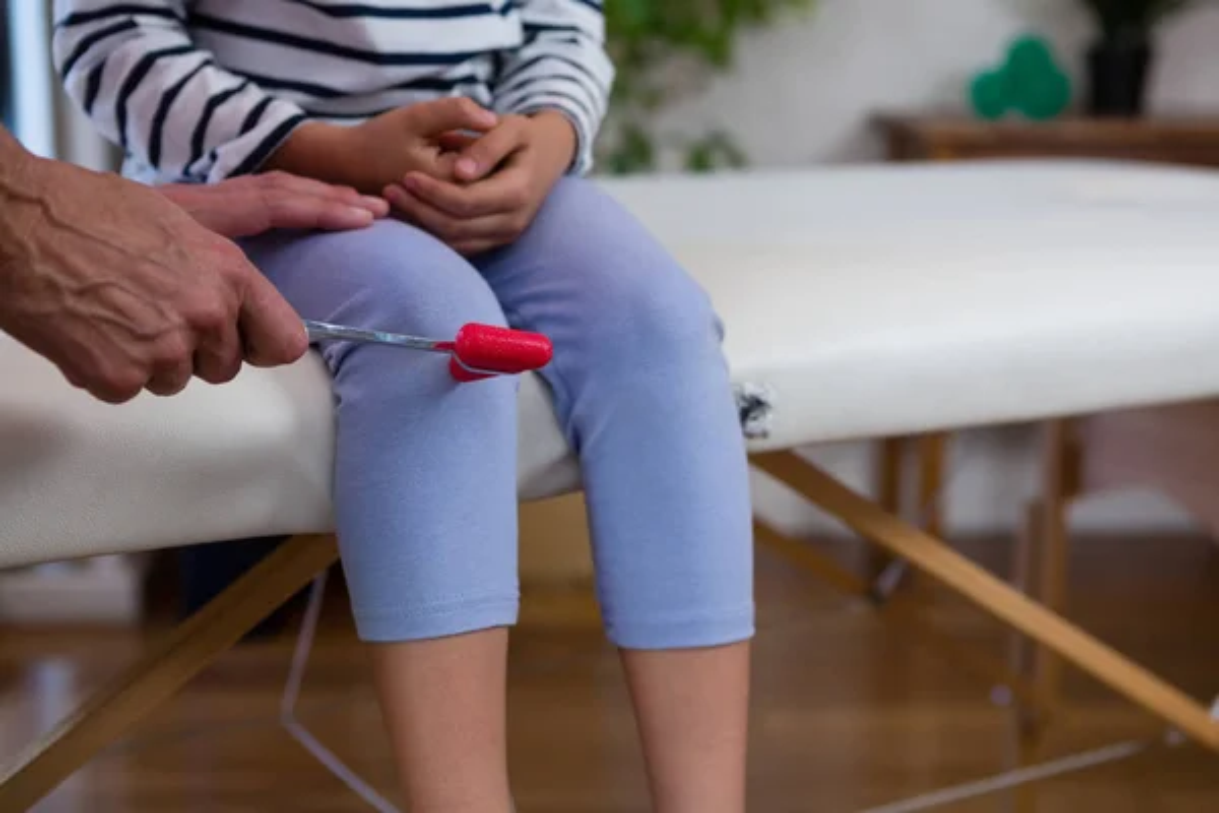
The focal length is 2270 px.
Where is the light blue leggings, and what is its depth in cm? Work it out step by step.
Location: (468, 431)
Edges: (265, 236), (752, 590)
Apparent span = sqrt((752 - 265)^2 + (590 - 236)^2) = 602 px
Physical span ≈ 35.0 cm
Distance from the camera = focal length * physical span / apparent span = 2270 * 35.0 / 602 = 132.0 cm
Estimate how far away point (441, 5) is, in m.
1.54
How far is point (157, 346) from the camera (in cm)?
113.8
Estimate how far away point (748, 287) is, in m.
1.48
